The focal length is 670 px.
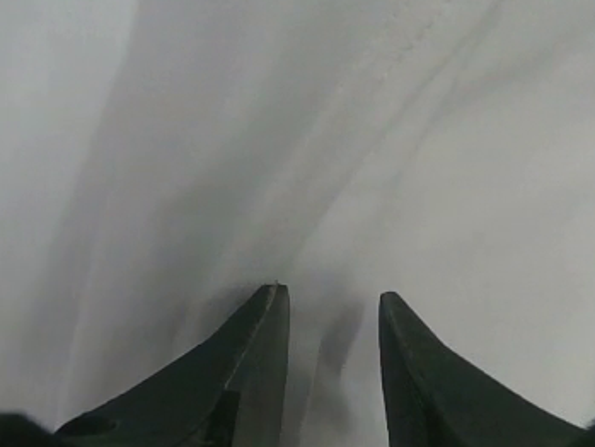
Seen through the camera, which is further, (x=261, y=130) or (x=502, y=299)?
(x=502, y=299)

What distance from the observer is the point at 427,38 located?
15.9 cm

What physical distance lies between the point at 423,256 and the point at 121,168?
77 mm

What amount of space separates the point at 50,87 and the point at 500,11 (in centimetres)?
10.9

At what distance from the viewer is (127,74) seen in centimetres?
15.0

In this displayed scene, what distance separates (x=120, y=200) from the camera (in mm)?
153

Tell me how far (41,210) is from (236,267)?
0.045 meters

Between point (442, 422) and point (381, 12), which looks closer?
point (442, 422)

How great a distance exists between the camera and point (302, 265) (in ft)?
0.537

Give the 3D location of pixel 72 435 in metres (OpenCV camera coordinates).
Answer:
(-0.023, 0.022, 0.070)

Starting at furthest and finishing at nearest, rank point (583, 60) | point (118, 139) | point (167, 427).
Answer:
point (583, 60), point (118, 139), point (167, 427)

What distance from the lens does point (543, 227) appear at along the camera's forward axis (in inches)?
6.98

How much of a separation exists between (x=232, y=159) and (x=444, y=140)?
0.178 feet

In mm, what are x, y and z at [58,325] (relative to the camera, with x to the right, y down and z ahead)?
(-54, 23, 154)

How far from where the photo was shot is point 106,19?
0.148 metres

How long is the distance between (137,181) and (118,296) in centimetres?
2.7

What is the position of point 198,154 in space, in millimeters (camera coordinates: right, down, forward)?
(-22, -16, 154)

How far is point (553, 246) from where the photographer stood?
0.179 m

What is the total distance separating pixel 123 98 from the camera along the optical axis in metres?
0.151

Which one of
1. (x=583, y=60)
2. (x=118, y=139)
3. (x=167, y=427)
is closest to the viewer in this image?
(x=167, y=427)

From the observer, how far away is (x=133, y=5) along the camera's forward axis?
14.9 cm

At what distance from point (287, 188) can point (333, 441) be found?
6.6cm
